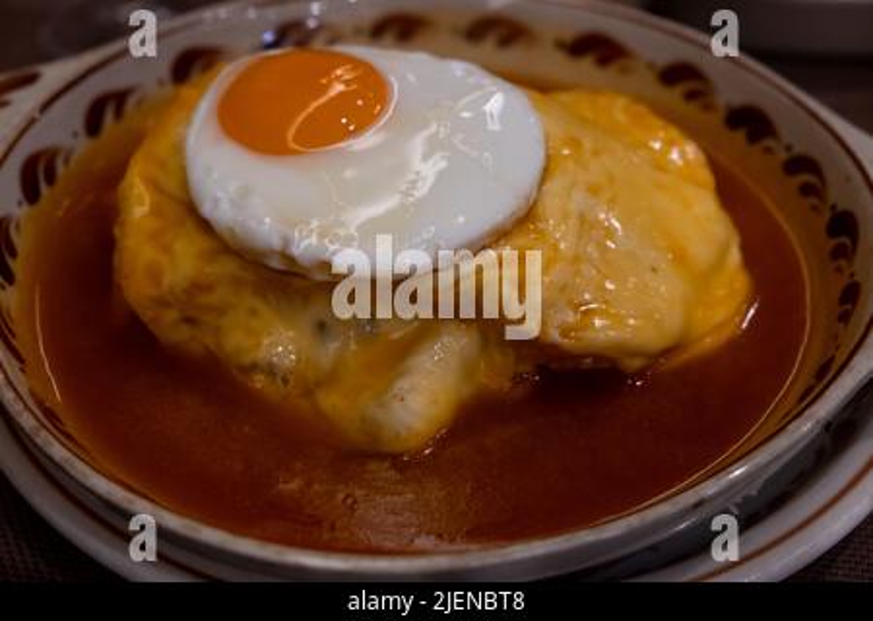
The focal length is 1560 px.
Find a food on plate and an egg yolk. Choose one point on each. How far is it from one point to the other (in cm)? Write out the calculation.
Food on plate: at (400, 396), depth ≈ 36.2 cm
Egg yolk: at (301, 101), depth ≈ 37.4 cm
Difference in the image plane ≈ 7.4 cm
Depth difference = 37.4 − 36.2 = 1.2 cm
Straight-line distance = √(difference in the image plane² + depth difference²) = √(7.4² + 1.2²) = 7.5 cm
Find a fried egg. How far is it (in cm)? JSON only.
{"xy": [361, 156], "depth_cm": 36.7}
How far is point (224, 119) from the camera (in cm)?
37.9
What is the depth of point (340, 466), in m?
0.36
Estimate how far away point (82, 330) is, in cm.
39.4
